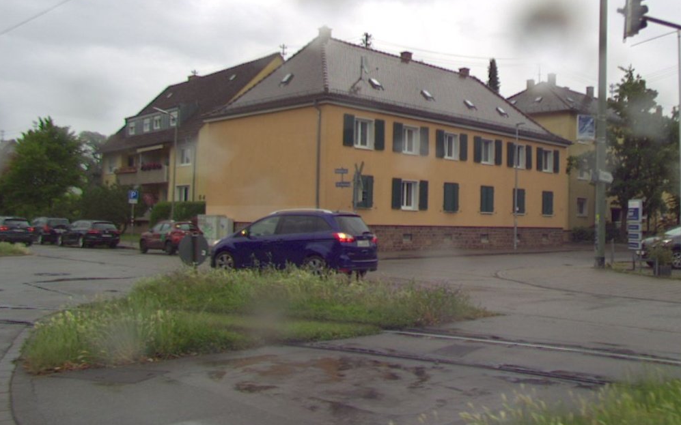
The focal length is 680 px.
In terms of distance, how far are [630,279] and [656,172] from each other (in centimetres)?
3435

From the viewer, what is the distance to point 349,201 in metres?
31.2

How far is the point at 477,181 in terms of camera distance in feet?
122

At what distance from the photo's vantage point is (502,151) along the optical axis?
38.6 metres

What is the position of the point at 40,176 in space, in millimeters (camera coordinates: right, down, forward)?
(-24165, -2948, 59964)

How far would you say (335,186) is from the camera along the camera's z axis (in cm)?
2899

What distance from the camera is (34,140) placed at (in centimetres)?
5862

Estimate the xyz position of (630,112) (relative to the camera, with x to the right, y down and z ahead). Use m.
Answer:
(20.22, -6.79, 45.19)

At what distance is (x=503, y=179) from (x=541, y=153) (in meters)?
4.76

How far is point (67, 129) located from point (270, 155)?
32.5 m

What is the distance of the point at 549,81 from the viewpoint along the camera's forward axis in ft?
180

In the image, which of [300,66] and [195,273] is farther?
[300,66]

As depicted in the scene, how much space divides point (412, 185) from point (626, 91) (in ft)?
65.2

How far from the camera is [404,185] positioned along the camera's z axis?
33958 millimetres

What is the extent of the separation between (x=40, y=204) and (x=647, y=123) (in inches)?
1863

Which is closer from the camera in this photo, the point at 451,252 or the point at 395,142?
the point at 395,142

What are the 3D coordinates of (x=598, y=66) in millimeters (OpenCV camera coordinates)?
(8563, -4719, 21594)

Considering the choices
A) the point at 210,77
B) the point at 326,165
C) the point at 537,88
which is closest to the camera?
the point at 326,165

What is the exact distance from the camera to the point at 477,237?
3735 cm

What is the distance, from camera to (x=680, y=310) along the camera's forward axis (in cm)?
1143

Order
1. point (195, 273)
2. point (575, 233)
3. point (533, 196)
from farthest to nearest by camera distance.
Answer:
point (575, 233)
point (533, 196)
point (195, 273)

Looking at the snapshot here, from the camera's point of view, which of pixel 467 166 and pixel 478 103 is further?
pixel 478 103

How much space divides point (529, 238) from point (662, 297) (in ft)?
88.9
